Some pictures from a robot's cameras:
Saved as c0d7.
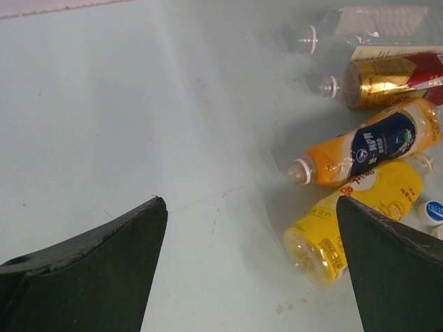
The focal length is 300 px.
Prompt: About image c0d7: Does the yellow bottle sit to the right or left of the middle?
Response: right

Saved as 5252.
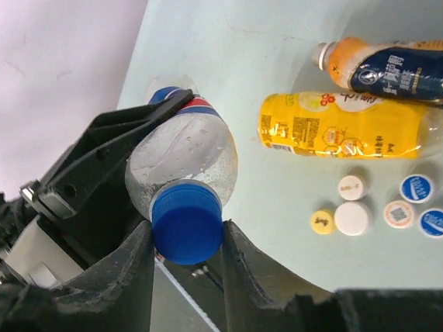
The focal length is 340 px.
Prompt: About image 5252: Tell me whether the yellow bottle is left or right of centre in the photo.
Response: right

